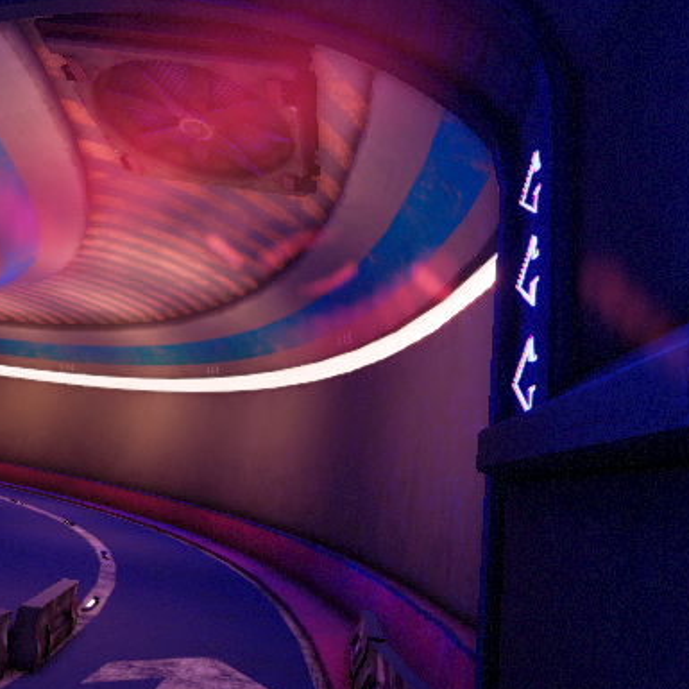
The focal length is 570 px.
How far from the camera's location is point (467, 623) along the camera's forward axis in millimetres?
11056

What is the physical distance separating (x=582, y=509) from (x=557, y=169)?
4.05 meters

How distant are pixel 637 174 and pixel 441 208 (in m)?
8.49

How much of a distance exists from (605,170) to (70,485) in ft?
138

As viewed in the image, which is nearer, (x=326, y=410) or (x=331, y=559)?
(x=331, y=559)

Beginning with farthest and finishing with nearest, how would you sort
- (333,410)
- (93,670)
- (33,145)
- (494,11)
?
(333,410) > (33,145) > (93,670) > (494,11)

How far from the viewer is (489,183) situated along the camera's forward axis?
1102 cm

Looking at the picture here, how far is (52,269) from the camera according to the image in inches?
1037

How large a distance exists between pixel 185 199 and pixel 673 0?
57.5ft

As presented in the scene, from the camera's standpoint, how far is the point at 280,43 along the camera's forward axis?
1074 cm

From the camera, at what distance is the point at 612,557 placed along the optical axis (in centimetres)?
415

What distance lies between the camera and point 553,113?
23.0 feet

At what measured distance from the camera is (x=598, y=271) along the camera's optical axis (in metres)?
5.90

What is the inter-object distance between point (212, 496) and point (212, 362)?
25.2 feet

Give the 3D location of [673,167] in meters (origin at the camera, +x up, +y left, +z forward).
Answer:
(1.44, -2.63, 4.59)

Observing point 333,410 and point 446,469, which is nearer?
point 446,469

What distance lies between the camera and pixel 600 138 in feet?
20.2

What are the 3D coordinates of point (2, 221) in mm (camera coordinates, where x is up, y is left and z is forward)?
(4122, 11368, 18033)

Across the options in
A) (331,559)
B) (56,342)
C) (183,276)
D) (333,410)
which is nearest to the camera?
(331,559)

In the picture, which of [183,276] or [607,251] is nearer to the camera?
[607,251]

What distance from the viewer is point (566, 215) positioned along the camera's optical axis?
6678 millimetres

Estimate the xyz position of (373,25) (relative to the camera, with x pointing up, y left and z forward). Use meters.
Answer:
(5.70, -0.51, 9.57)

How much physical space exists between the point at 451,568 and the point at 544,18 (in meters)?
10.0
